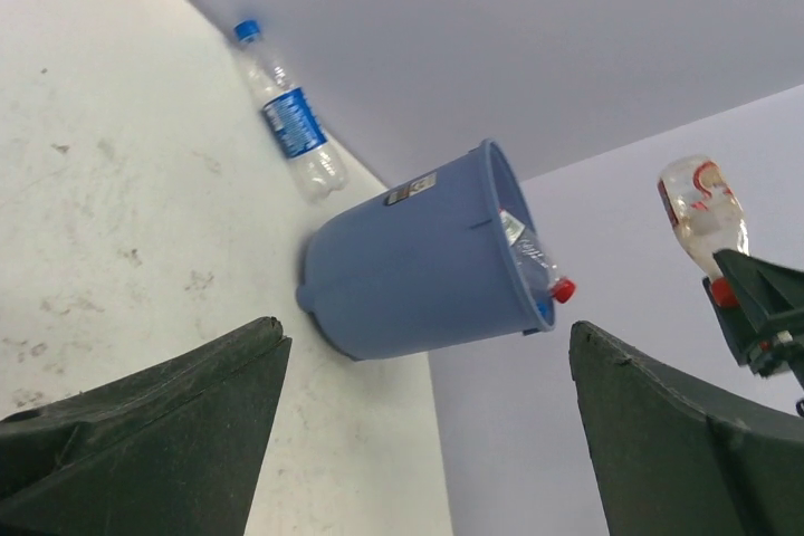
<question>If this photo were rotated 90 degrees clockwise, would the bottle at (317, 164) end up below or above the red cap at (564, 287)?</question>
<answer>above</answer>
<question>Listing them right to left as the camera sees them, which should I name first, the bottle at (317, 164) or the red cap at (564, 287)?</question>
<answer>the red cap</answer>
